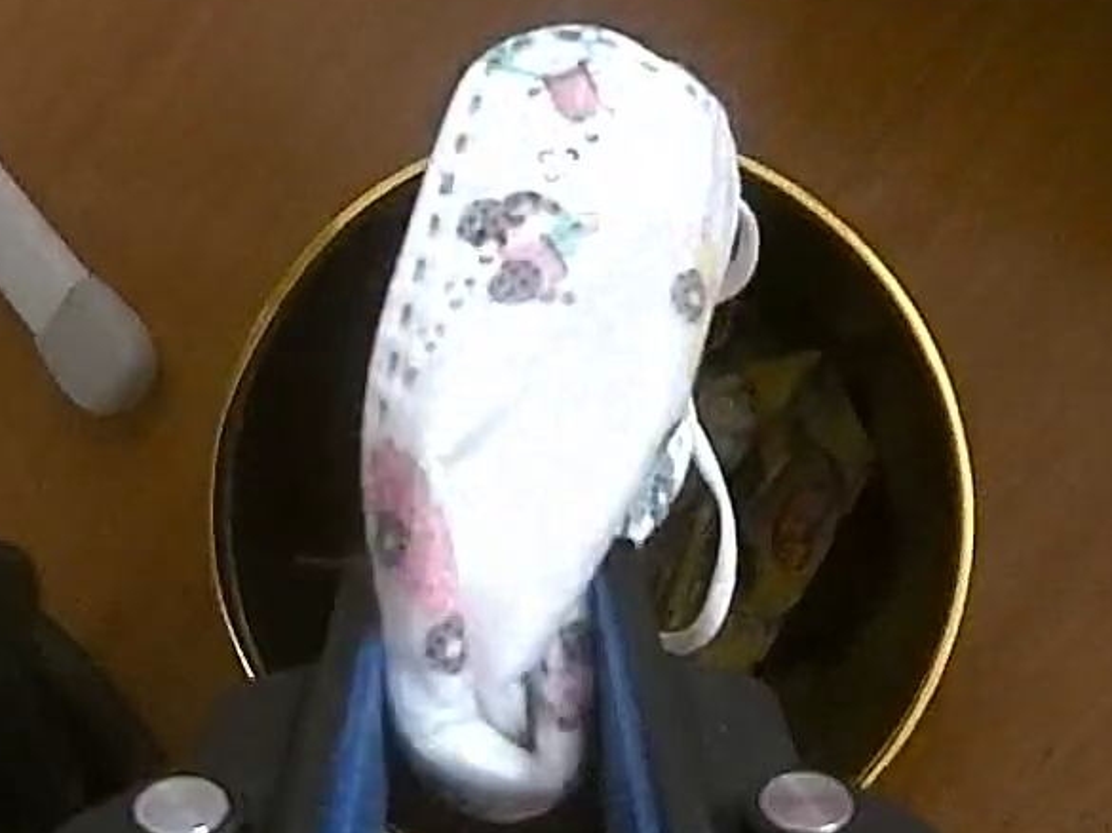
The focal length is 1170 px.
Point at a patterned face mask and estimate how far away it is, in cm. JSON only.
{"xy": [576, 238], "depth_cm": 11.5}
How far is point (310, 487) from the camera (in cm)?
41.6
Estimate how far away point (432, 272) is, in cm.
11.3
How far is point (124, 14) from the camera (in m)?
0.739
